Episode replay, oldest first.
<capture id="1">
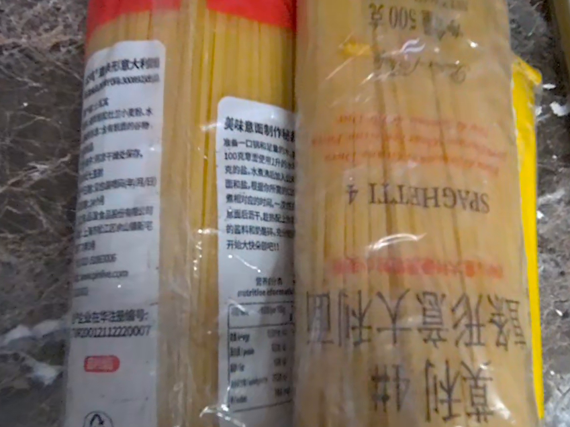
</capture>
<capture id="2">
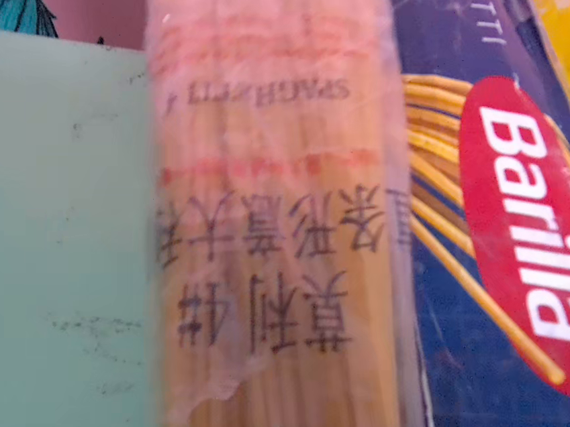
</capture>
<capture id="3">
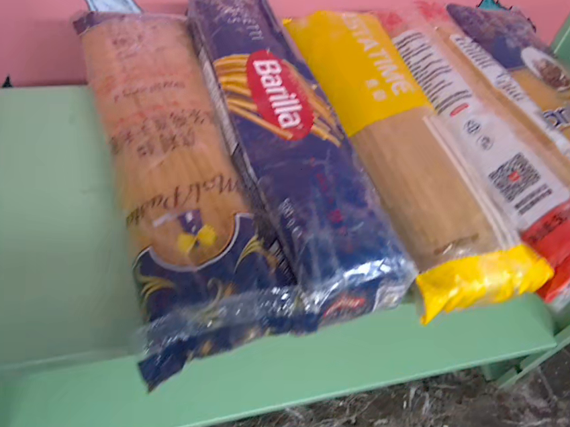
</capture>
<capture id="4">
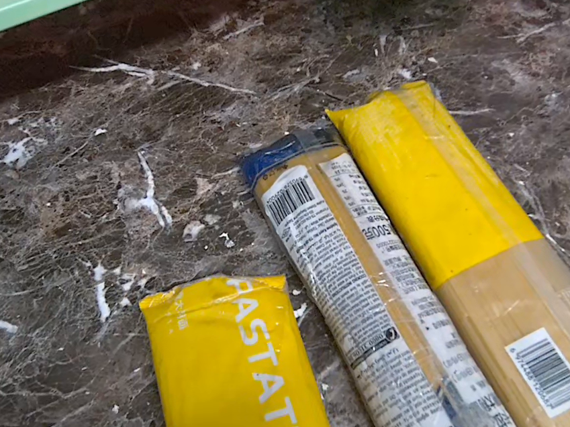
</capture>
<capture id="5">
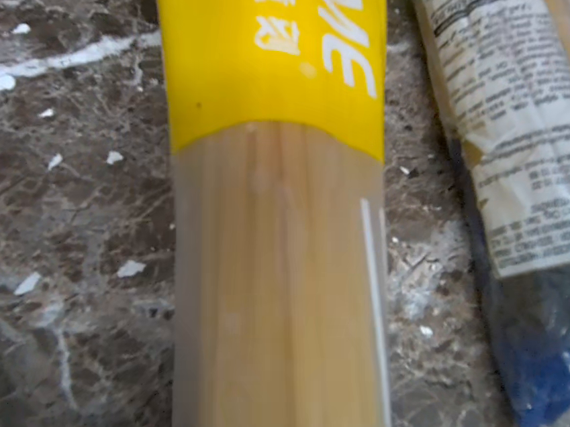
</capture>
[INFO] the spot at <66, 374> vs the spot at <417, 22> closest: The spot at <66, 374>
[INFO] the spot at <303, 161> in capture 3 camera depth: 0.250m
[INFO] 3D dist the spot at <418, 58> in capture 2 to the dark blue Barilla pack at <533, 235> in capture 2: 0.057m
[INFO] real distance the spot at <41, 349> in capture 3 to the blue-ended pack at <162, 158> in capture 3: 0.107m
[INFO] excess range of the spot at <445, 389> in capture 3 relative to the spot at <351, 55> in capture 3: 0.182m
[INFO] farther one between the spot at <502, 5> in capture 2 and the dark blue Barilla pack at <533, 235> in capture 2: The spot at <502, 5> in capture 2
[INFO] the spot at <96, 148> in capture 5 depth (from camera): 0.140m
